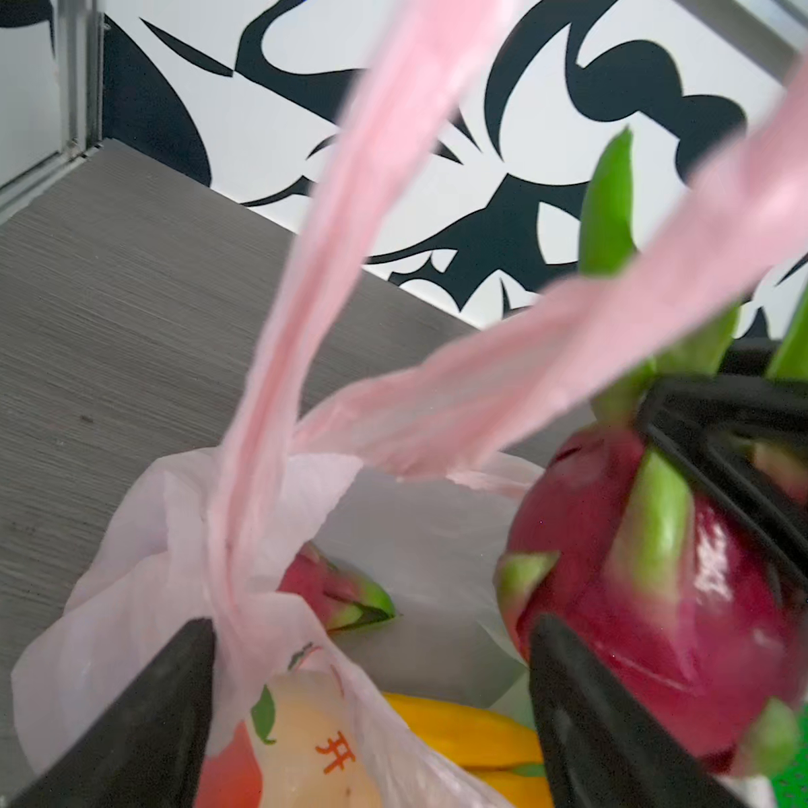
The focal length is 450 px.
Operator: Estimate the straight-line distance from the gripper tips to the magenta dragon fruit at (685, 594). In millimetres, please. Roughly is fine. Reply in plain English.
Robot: The magenta dragon fruit at (685, 594) is located 80mm from the end effector's fingertips.
